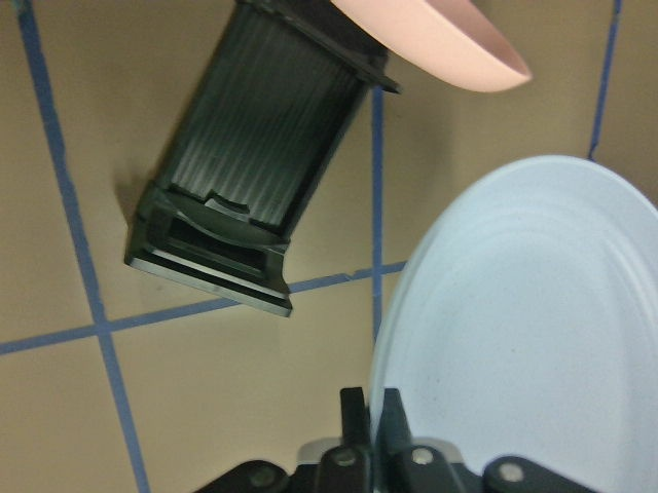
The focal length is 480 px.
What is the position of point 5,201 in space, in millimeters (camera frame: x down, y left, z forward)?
(-31, 217, 316)

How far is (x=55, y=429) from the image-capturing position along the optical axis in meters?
0.382

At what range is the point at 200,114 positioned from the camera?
0.337 meters

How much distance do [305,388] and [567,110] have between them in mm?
367

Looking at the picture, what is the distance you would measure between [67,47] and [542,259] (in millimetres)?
304

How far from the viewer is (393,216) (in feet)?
1.404

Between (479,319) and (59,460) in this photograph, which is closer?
(479,319)

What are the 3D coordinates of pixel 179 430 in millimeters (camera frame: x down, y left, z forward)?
(163, 136, 424)

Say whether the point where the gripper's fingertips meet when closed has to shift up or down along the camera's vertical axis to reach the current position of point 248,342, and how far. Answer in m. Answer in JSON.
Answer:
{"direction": "down", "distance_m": 0.025}

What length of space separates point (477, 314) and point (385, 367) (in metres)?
0.055

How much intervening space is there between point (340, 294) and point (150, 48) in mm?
248

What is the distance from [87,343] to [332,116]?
10.16 inches

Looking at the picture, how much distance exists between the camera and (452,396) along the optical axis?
0.190 m

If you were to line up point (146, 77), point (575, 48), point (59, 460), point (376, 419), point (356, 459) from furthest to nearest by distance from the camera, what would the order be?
point (575, 48)
point (59, 460)
point (146, 77)
point (376, 419)
point (356, 459)

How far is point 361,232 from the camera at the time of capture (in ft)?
1.385

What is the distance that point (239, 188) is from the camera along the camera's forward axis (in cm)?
36.1

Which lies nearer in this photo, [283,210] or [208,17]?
[208,17]

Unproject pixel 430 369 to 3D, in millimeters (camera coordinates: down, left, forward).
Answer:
(47, -38, 184)

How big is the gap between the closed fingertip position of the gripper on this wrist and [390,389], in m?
0.015

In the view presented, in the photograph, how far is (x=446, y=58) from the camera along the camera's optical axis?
216 mm

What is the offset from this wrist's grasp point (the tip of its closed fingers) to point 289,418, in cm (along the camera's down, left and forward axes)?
(10.9, 5.4, 30.6)

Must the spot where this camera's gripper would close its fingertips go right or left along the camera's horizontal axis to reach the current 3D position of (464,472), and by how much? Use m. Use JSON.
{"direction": "right", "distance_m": 0.019}

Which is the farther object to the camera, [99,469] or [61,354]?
[99,469]

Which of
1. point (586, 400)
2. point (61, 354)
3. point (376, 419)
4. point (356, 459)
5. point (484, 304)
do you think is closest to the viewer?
point (356, 459)

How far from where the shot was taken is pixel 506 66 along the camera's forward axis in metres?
0.229

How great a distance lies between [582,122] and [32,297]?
50.4 cm

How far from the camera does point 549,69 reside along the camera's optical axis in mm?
433
